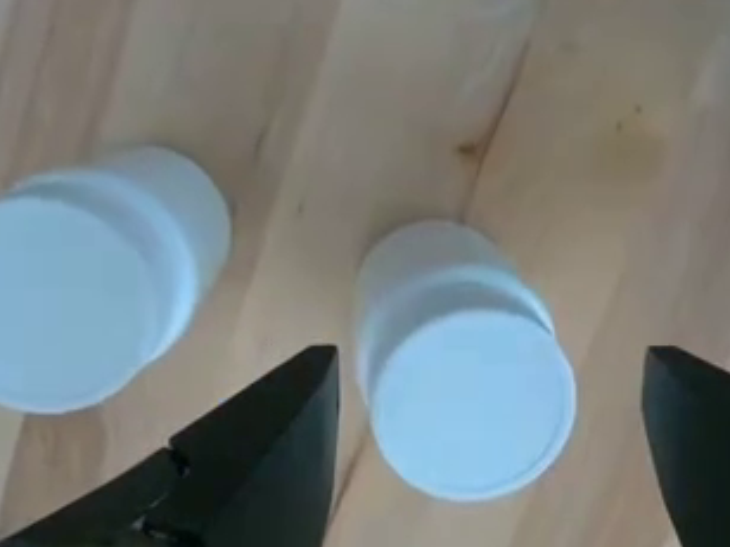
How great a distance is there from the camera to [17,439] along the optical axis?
20.2 centimetres

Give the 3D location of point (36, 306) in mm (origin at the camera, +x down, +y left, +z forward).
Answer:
(5, 50, 123)

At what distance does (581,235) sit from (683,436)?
0.109 meters

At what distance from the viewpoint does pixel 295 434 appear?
83 millimetres

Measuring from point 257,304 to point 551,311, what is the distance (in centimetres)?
7.5

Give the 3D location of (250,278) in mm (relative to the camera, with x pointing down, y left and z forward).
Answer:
(1, 28, 194)

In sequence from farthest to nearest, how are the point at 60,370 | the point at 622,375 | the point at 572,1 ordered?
the point at 622,375, the point at 572,1, the point at 60,370

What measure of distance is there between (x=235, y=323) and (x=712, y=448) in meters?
0.134

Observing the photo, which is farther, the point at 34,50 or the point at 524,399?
the point at 34,50

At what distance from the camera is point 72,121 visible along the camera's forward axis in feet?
0.605

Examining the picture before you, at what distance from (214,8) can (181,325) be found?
8.0 centimetres

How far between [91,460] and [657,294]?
153 millimetres

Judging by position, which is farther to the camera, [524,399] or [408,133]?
[408,133]

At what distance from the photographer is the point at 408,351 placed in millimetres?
122

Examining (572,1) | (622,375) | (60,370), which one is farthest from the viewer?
(622,375)

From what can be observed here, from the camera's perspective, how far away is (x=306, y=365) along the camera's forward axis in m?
0.100

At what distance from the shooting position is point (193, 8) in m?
0.179

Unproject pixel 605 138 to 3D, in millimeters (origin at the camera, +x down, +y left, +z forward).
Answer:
(-34, -60, 188)

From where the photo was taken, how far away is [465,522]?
21.0 cm

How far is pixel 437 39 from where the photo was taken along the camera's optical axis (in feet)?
0.597

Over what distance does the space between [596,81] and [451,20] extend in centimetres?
3.9

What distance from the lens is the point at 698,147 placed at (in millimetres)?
189
